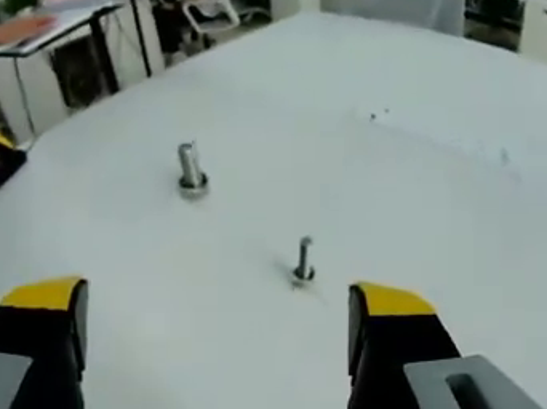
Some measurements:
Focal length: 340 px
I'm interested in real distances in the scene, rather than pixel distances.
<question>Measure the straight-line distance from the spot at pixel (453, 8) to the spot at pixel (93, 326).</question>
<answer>Estimated: 116.6cm.</answer>
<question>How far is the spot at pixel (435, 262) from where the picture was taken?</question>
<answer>Approximately 30.9cm.</answer>
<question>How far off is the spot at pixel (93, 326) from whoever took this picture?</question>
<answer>It's roughly 26.5cm from the lens.</answer>
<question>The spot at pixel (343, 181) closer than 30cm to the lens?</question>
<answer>no</answer>
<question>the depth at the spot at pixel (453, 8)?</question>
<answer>Around 83.2cm.</answer>
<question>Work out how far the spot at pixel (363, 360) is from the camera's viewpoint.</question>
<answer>I'd estimate 8.8cm.</answer>
